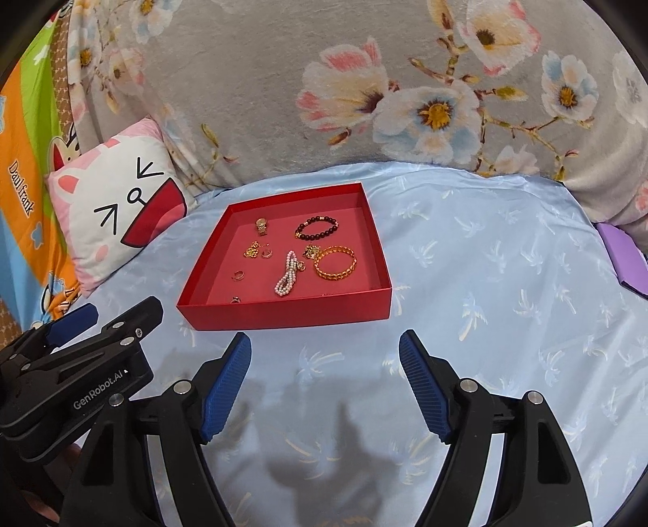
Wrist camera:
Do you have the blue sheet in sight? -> yes
